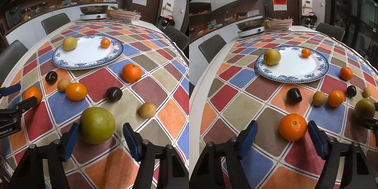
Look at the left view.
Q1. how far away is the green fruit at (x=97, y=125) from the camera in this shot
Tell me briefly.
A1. The green fruit at (x=97, y=125) lies at roughly 9.0 centimetres from the camera.

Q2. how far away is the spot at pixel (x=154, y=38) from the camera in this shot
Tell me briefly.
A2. The spot at pixel (x=154, y=38) lies at roughly 33.5 centimetres from the camera.

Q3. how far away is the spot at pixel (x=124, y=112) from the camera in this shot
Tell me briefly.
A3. The spot at pixel (x=124, y=112) lies at roughly 14.1 centimetres from the camera.

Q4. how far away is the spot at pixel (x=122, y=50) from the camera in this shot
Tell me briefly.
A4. The spot at pixel (x=122, y=50) lies at roughly 21.5 centimetres from the camera.

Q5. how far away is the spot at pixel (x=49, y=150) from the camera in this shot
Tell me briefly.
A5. The spot at pixel (x=49, y=150) lies at roughly 5.8 centimetres from the camera.

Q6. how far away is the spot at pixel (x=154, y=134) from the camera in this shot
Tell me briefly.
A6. The spot at pixel (x=154, y=134) lies at roughly 11.3 centimetres from the camera.

